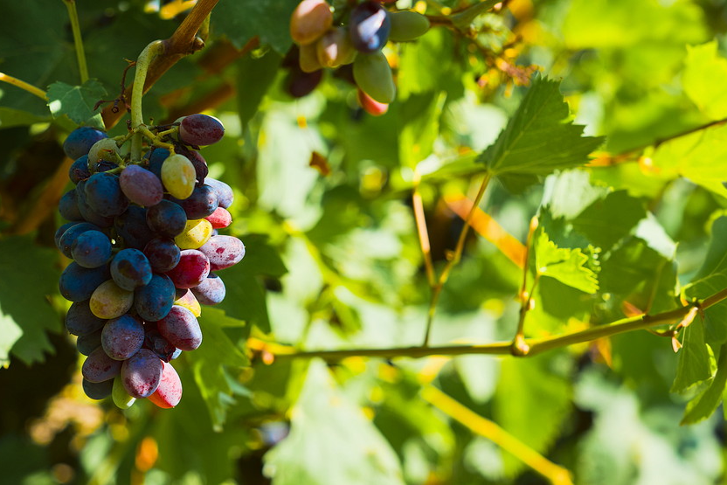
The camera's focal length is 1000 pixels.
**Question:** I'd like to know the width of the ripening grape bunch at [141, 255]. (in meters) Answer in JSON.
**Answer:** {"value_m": 0.099}

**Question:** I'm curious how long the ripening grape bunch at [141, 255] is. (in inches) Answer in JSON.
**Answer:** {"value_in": 6.0}

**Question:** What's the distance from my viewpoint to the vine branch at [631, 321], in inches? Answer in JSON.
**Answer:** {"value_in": 26.2}

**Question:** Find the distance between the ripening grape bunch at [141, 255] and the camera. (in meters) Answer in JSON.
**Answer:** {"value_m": 0.529}

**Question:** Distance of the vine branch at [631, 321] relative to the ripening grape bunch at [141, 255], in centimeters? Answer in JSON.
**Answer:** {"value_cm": 31.5}

